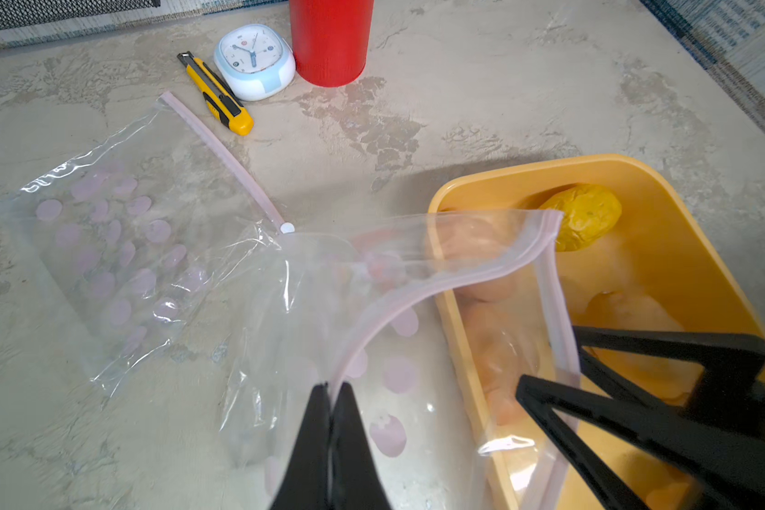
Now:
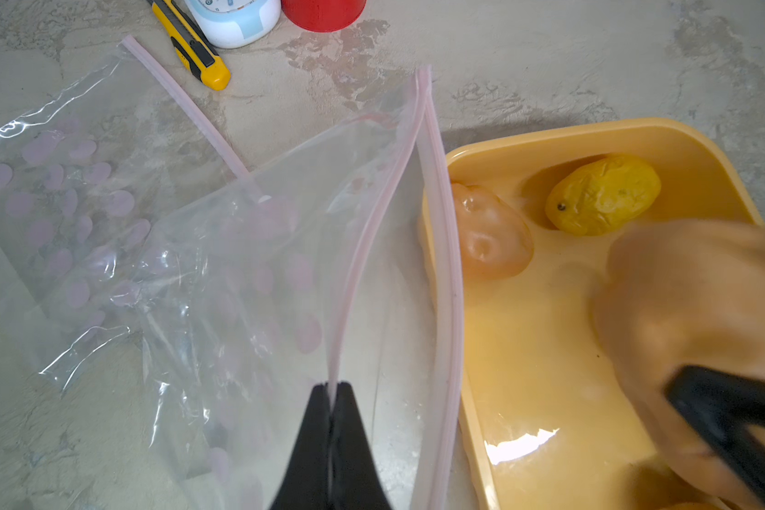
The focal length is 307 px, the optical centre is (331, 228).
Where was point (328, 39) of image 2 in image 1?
[335, 93]
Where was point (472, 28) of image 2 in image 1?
[455, 83]
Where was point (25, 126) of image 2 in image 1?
[75, 167]
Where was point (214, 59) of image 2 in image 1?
[240, 110]
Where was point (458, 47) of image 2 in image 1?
[445, 98]
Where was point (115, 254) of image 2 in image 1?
[155, 275]
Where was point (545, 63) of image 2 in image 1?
[518, 110]
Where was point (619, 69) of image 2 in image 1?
[579, 115]
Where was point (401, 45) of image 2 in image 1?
[397, 97]
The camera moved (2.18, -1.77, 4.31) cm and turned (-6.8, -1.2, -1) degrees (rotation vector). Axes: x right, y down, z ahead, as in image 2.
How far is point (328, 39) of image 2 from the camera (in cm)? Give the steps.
Same point in image 1: (335, 93)
Lens distortion: small, but non-square pixels can throw off triangulation
Depth ≈ 36.1 cm
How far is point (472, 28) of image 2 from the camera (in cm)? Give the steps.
Same point in image 1: (455, 83)
Lens distortion: small, but non-square pixels can throw off triangulation
Depth ≈ 36.8 cm
